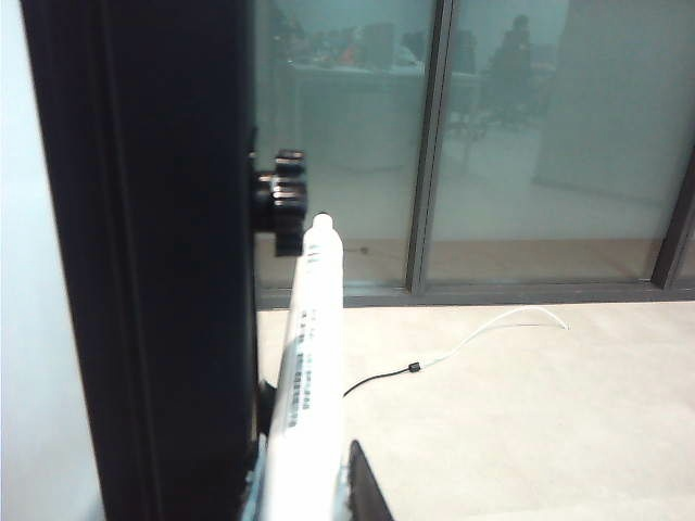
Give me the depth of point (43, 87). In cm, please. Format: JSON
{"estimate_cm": 8.0}
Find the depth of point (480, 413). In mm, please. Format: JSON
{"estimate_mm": 1421}
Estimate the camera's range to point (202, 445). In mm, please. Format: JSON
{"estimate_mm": 104}
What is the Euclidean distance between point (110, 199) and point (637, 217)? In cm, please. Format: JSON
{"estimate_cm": 207.1}
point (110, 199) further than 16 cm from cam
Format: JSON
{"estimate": false}
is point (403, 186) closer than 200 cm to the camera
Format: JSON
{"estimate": true}
